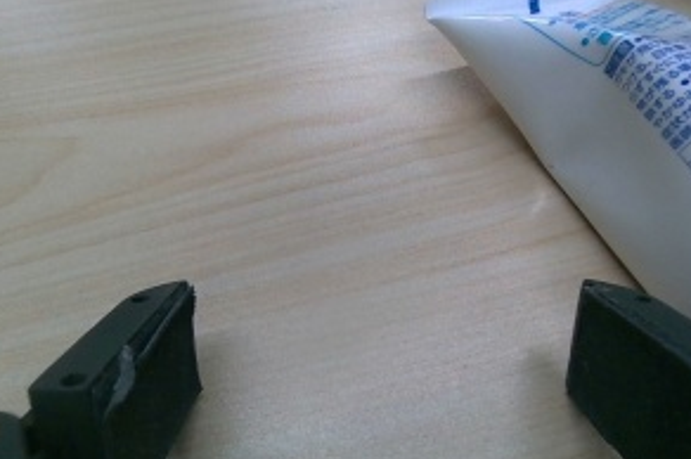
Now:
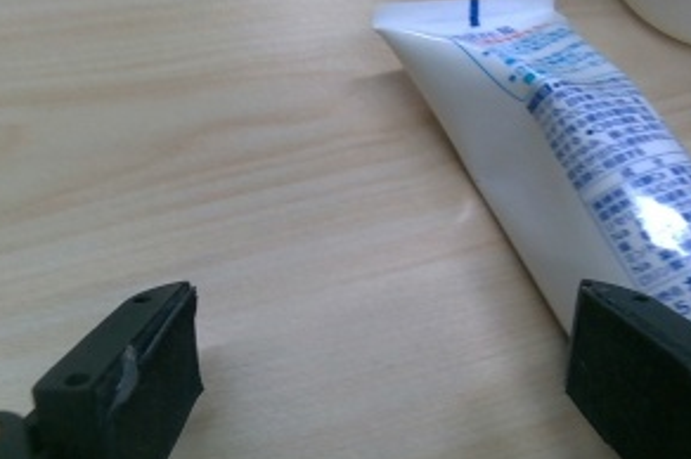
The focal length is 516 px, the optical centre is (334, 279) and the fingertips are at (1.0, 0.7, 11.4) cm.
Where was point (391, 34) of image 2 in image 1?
[446, 22]
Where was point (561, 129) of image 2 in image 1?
[649, 85]
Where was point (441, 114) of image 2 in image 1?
[504, 99]
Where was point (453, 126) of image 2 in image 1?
[518, 109]
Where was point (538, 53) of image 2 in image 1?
[611, 23]
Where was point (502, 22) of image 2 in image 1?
[566, 7]
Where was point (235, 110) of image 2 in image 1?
[289, 113]
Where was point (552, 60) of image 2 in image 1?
[628, 26]
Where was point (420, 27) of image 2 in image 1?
[477, 12]
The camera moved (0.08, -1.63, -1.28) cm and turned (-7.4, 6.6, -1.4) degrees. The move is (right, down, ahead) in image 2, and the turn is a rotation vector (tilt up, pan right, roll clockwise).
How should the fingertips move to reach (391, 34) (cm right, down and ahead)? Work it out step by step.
Same point in image 1: (446, 22)
Lens distortion: small
With the camera's turn undone = (446, 22) rotated by (7.4, -6.6, 1.4) degrees = (398, -59)
Shift in y = -59 − 34 = -93 px
Pixels from centre = -59 − 279 = -338 px
Depth = (focal length × move down − pixels from centre × move ahead) ÷ shift = (516 × (-1.63) − (-338) × (-1.28)) ÷ (-93) = (-841.08 − 432.64) ÷ (-93) = -1273.72 ÷ (-93) = 13.7 cm
Right of the camera = (x − centre x) × depth ÷ focal length = (391 − 334) × 13.7 ÷ 516 = 1.5 cm
Down from the camera = (y − centre y) × depth ÷ focal length = (34 − 279) × 13.7 ÷ 516 = -6.5 cm
From the fingertips = (right, down, depth) − fingertips = (1.5, -6.5, 13.7) − (1.0, 0.7, 11.4) = (0.5, -7.2, 2.3) cm
Between the fingers? no
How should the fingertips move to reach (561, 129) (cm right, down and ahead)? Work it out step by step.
Same point in image 1: (649, 85)
Lens distortion: small
With the camera's turn undone = (649, 85) rotated by (7.4, -6.6, 1.4) degrees = (593, 27)
Shift in y = 27 − 129 = -102 px
Pixels from centre = 27 − 279 = -252 px
Depth = (focal length × move down − pixels from centre × move ahead) ÷ shift = (516 × (-1.63) − (-252) × (-1.28)) ÷ (-102) = (-841.08 − 322.56) ÷ (-102) = -1163.64 ÷ (-102) = 11.4 cm
Right of the camera = (x − centre x) × depth ÷ focal length = (561 − 334) × 11.4 ÷ 516 = 5.0 cm
Down from the camera = (y − centre y) × depth ÷ focal length = (129 − 279) × 11.4 ÷ 516 = -3.3 cm
From the fingertips = (right, down, depth) − fingertips = (5.0, -3.3, 11.4) − (1.0, 0.7, 11.4) = (4.0, -4.0, 0.0) cm
Between the fingers? no
